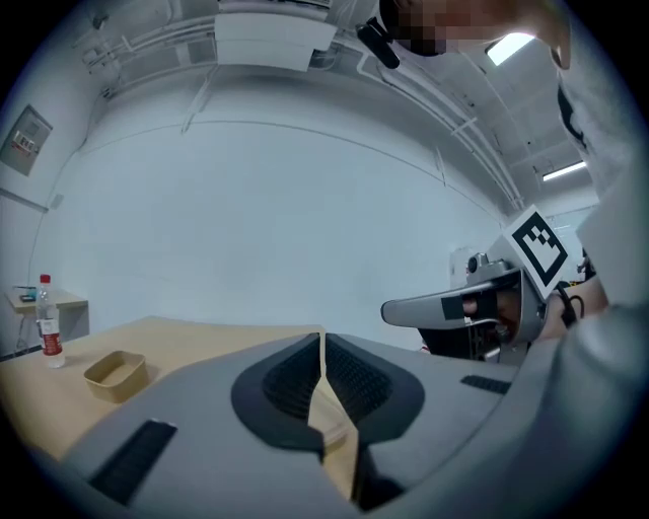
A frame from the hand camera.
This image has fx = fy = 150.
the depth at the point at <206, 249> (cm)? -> 72.3cm.
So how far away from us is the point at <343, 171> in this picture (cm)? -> 104.4cm.
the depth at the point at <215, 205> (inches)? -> 29.8in.
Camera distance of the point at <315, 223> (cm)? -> 93.7cm.
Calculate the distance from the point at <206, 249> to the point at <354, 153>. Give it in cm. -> 127.5cm.
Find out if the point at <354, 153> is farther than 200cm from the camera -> No.
